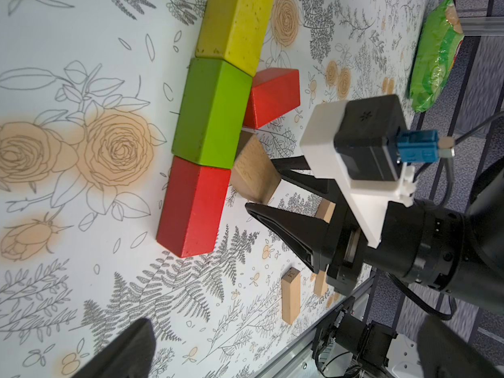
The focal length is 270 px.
TCP aim correction toward the green block at (217, 87): left by 0.039 m, up by 0.058 m
the red block at (193, 204) left-right offset from the fingertips: left by 0.056 m
fingertip-to-yellow block at (236, 18) distance: 0.155 m
fingertips to the tan block at (255, 179): 0.128 m
TCP to the green block at (217, 87) along tool axis: 0.106 m
